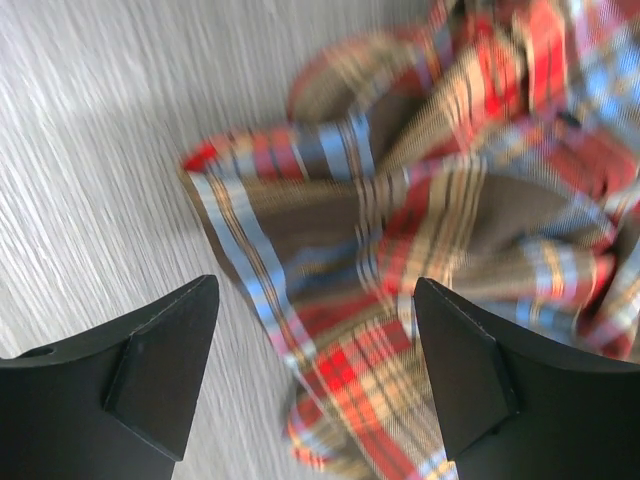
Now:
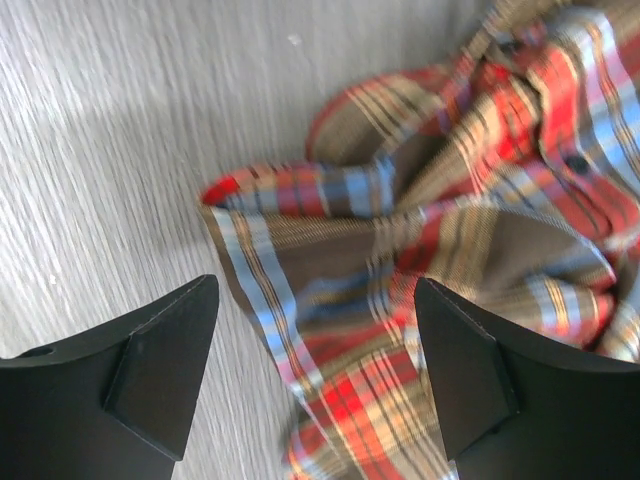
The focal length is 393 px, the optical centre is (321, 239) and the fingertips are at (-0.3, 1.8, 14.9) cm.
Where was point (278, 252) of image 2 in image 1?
[259, 219]
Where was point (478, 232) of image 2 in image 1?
[467, 195]
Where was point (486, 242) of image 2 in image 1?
[475, 205]
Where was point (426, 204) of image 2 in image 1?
[410, 165]
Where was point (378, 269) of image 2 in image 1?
[366, 236]
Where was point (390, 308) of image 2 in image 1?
[379, 275]
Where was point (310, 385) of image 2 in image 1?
[304, 356]
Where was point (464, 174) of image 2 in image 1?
[448, 133]
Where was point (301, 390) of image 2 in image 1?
[295, 362]
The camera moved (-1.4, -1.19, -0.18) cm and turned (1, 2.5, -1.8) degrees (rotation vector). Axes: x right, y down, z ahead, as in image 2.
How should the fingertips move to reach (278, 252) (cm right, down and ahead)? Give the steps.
In image 1: (259, 219)
Lens distortion: small
Corrected for the turn = (259, 219) rotated by (-1, -2.5, 1.8) degrees = (242, 224)
Disparity in x = 242 - 278 = -36 px
Pixels from centre = 242 - 321 = -79 px
Depth = (focal length * move right - pixels from centre * move ahead) / disparity = (393 * (-1.4) - (-79) * (-0.18)) / (-36) = (-550.2 - 14.22) / (-36) = -564.42 / (-36) = 15.7 cm
Right of the camera = (x - centre x) * depth / focal length = (278 - 321) * 15.7 / 393 = -1.7 cm
Down from the camera = (y - centre y) * depth / focal length = (252 - 239) * 15.7 / 393 = 0.5 cm
From the fingertips = (right, down, depth) - fingertips = (-1.7, 0.5, 15.7) - (-0.3, 1.8, 14.9) = (-1.4, -1.3, 0.8) cm
Between the fingers? maybe
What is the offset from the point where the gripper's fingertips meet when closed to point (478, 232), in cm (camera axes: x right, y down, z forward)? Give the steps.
In image 1: (467, 195)
Lens distortion: small
Corrected for the turn = (467, 195) rotated by (-1, -2.5, 1.8) degrees = (449, 207)
Disparity in x = 449 - 478 = -29 px
Pixels from centre = 449 - 321 = 128 px
Depth = (focal length * move right - pixels from centre * move ahead) / disparity = (393 * (-1.4) - 128 * (-0.18)) / (-29) = (-550.2 - (-23.04)) / (-29) = -527.16 / (-29) = 18.2 cm
Right of the camera = (x - centre x) * depth / focal length = (478 - 321) * 18.2 / 393 = 7.3 cm
Down from the camera = (y - centre y) * depth / focal length = (232 - 239) * 18.2 / 393 = -0.3 cm
From the fingertips = (right, down, depth) - fingertips = (7.3, -0.3, 18.2) - (-0.3, 1.8, 14.9) = (7.6, -2.1, 3.3) cm
Between the fingers? no
